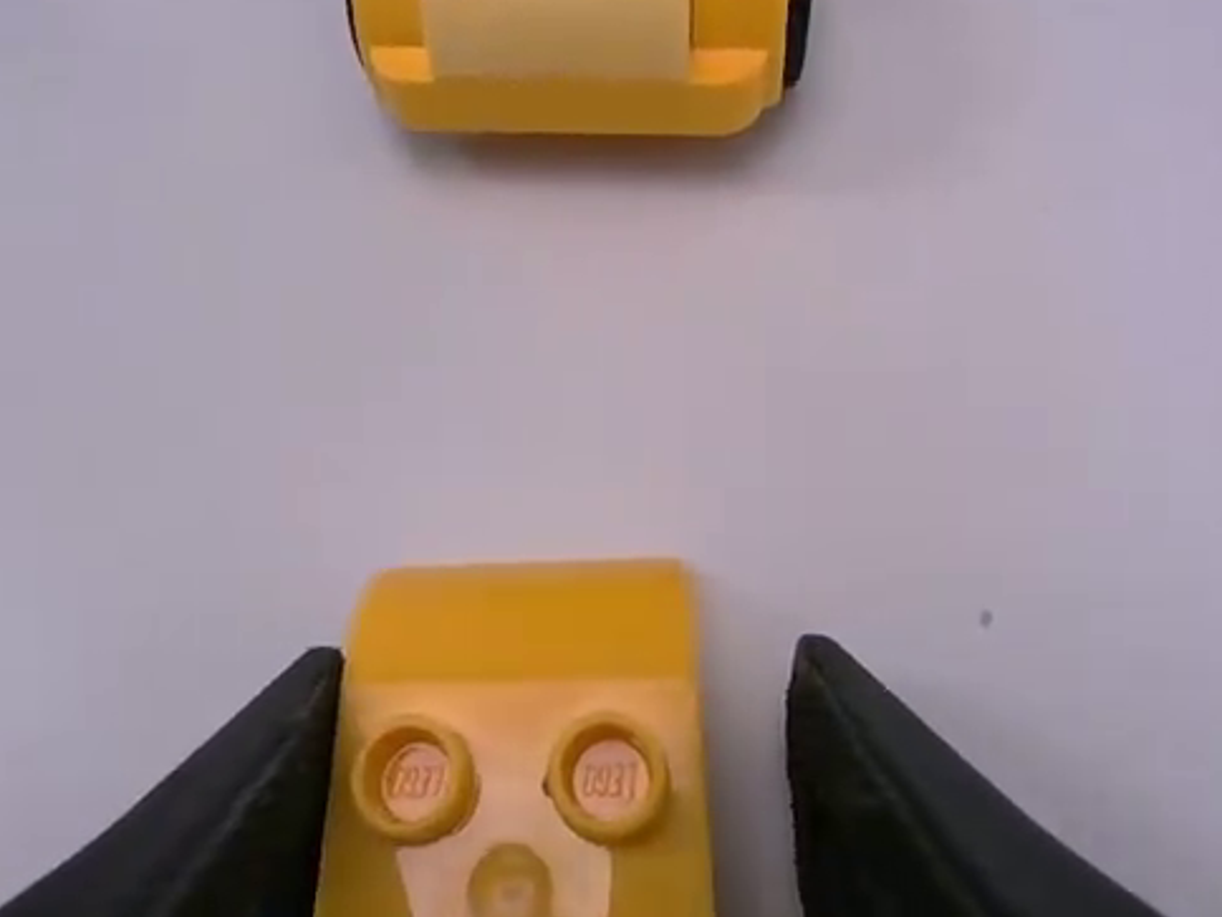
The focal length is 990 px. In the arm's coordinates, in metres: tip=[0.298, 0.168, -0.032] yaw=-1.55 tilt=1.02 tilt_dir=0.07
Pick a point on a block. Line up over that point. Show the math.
Block: at (518, 625)
Where the gripper would land: (573, 700)
Error right in the image ≈ -0.005 m
Error up in the image ≈ 0.005 m
Image right, in the arm's axes = (cos(yaw), sin(yaw)) = (cos(-1.55), sin(-1.55)) = (0.021, -1.000)
Image up, in the arm's axes = (-sin(yaw), cos(yaw)) = (1.000, 0.021)
Move = error right * image right + error up * image up = -0.005 * (0.021, -1.000) + 0.005 * (1.000, 0.021) = (0.005, 0.005) m
Target = tip + move = (0.298, 0.168) + (0.005, 0.005) = (0.303, 0.173) m
Distance to move = sqrt(0.005^2 + 0.005^2) = 0.007 m
Lined up before the move (within 0.02 m)? 0.007 < 0.02, so yes
